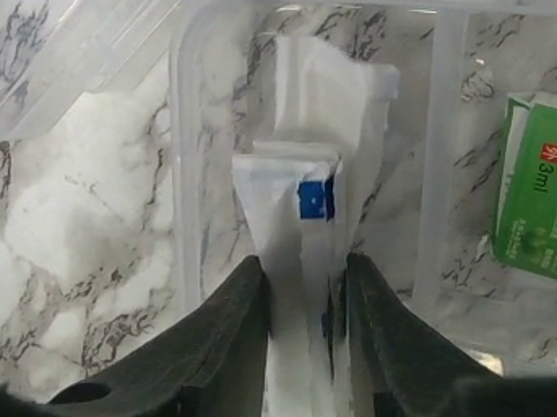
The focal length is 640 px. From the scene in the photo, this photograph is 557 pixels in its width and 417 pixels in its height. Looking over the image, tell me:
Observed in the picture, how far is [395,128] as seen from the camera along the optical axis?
0.479 feet

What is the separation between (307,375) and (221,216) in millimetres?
50

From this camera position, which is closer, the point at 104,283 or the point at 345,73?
the point at 345,73

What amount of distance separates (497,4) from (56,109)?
0.124 m

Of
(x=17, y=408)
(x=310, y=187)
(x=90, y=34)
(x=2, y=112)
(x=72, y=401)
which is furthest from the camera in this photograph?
(x=2, y=112)

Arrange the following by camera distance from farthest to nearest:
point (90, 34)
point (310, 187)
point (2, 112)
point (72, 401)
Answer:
point (2, 112) > point (90, 34) > point (310, 187) > point (72, 401)

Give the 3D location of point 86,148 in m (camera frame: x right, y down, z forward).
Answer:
(-0.054, -0.017, 0.185)

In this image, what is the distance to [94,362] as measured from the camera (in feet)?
0.687

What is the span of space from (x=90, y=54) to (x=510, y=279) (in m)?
0.124

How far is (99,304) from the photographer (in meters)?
0.201

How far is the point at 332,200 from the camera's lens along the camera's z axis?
131 mm

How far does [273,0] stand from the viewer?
0.490 feet

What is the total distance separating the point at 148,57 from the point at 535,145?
102 millimetres

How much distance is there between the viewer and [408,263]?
0.506 ft

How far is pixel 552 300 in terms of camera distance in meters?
0.142

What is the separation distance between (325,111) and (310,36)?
0.020 meters

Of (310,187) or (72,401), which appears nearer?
(72,401)

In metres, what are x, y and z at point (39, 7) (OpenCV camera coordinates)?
(-0.065, -0.055, 0.178)

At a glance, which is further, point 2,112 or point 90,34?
point 2,112

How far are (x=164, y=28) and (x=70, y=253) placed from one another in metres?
0.078

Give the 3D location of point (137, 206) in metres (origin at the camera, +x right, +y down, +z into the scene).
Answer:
(-0.039, -0.001, 0.184)

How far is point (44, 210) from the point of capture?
0.199 metres

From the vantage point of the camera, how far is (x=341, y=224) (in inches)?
5.42
